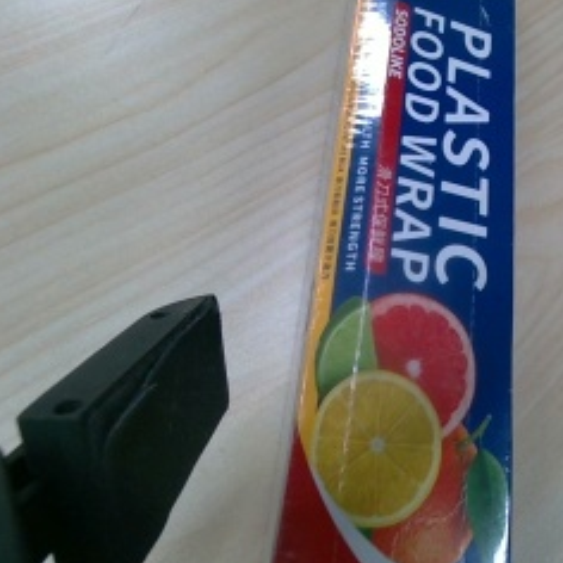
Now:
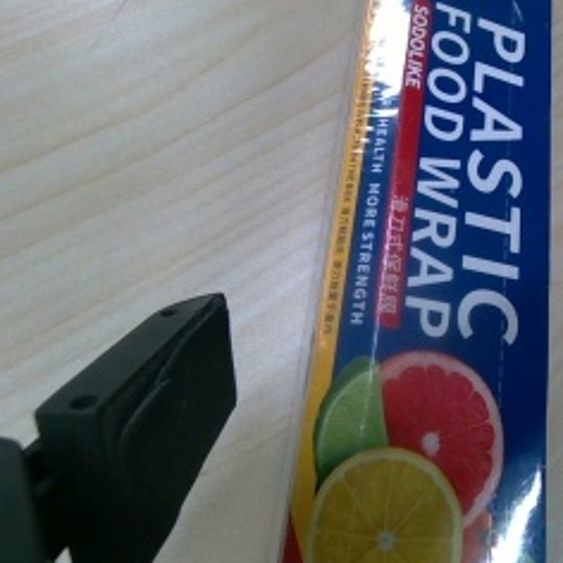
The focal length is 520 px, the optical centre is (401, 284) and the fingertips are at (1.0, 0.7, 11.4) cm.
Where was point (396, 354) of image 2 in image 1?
[384, 295]
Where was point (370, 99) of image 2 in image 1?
[359, 87]
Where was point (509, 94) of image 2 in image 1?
[478, 84]
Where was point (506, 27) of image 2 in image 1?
[475, 28]
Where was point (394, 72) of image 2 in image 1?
[380, 65]
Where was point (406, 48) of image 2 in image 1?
[389, 45]
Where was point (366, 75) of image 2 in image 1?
[355, 67]
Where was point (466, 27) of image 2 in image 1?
[440, 28]
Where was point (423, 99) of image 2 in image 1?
[404, 87]
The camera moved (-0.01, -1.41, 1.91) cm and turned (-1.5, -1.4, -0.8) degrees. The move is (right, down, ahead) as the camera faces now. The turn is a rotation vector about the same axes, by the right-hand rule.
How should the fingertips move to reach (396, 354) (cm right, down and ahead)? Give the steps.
Same point in image 1: (384, 295)
Lens distortion: small
Without the rotation = (384, 295) rotated by (1.5, 1.4, 0.8) degrees = (397, 281)
Shift in y = 281 − 354 = -73 px
Pixels from centre = 281 − 284 = -3 px
Depth = (focal length × move down − pixels from centre × move ahead) ÷ shift = (520 × (-1.41) − (-3) × 1.91) ÷ (-73) = (-733.2 − (-5.73)) ÷ (-73) = -727.47 ÷ (-73) = 10.0 cm
Right of the camera = (x − centre x) × depth ÷ focal length = (396 − 401) × 10.0 ÷ 520 = -0.1 cm
Down from the camera = (y − centre y) × depth ÷ focal length = (354 − 284) × 10.0 ÷ 520 = 1.3 cm
Offset = (right, down, depth) − fingertips = (-0.1, 1.3, 10.0) − (1.0, 0.7, 11.4) = (-1.1, 0.6, -1.4) cm
Is that point where the fingertips would close? yes
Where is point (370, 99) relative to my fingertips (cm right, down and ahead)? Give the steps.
Same point in image 1: (359, 87)
Lens distortion: small
Without the rotation = (359, 87) rotated by (1.5, 1.4, 0.8) degrees = (374, 71)
Shift in y = 71 − 99 = -28 px
Pixels from centre = 71 − 284 = -213 px
Depth = (focal length × move down − pixels from centre × move ahead) ÷ shift = (520 × (-1.41) − (-213) × 1.91) ÷ (-28) = (-733.2 − (-406.83)) ÷ (-28) = -326.37 ÷ (-28) = 11.7 cm
Right of the camera = (x − centre x) × depth ÷ focal length = (370 − 401) × 11.7 ÷ 520 = -0.7 cm
Down from the camera = (y − centre y) × depth ÷ focal length = (99 − 284) × 11.7 ÷ 520 = -4.2 cm
Offset = (right, down, depth) − fingertips = (-0.7, -4.2, 11.7) − (1.0, 0.7, 11.4) = (-1.7, -4.9, 0.3) cm
Is that point where the fingertips would close? no
